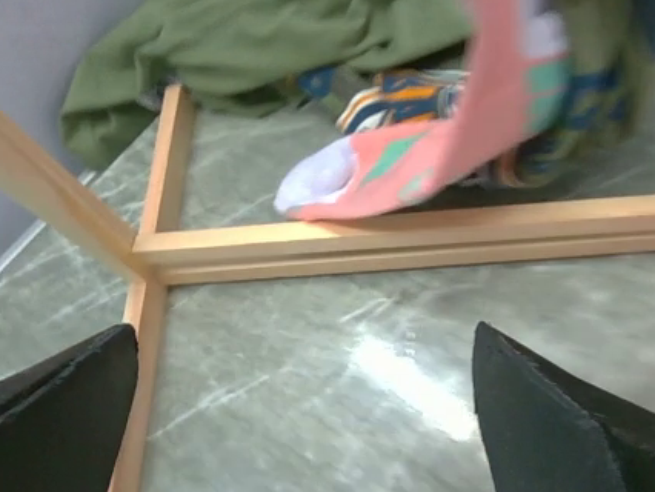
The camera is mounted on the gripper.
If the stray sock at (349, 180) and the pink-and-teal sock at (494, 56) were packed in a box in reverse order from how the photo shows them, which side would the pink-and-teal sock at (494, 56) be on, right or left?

left

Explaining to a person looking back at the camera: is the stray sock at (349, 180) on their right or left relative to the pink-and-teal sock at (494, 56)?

right

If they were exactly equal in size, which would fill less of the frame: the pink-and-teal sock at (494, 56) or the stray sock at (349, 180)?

the stray sock

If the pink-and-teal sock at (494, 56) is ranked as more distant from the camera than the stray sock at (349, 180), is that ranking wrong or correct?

wrong

